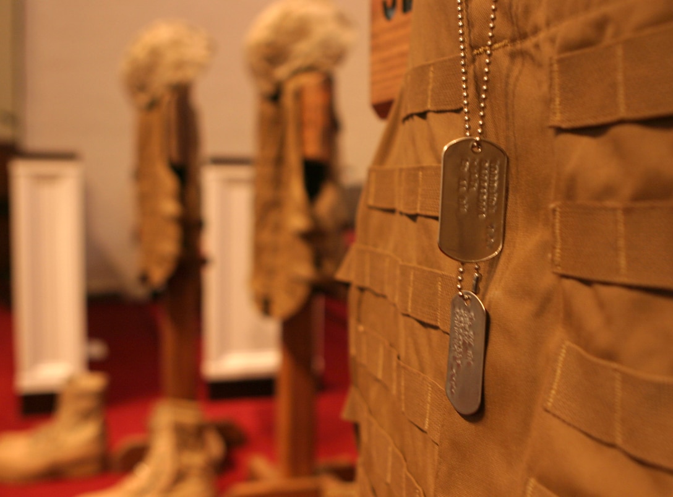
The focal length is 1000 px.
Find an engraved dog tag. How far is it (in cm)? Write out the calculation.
Location: (472, 200)
Opposite edges: (471, 260), (473, 138)
Apparent span = √((473 − 471)² + (260 − 138)²) = 122 px
True span ≈ 5.0 cm
Distance from the camera = focal length × true span / apparent span = 1000 × 5.0 / 122 = 41.0 cm
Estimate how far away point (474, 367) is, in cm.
40.9
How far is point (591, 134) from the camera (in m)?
0.376
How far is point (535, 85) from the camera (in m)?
0.398
